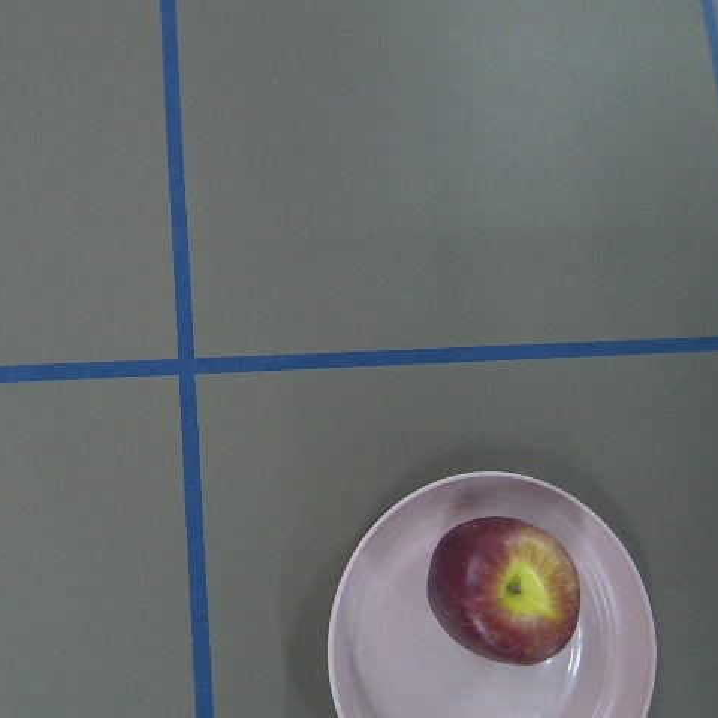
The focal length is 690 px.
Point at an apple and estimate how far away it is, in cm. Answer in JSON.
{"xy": [501, 579], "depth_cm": 37.0}
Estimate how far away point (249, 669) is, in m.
0.390
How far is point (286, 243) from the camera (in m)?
0.424
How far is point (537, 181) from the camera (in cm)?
45.3
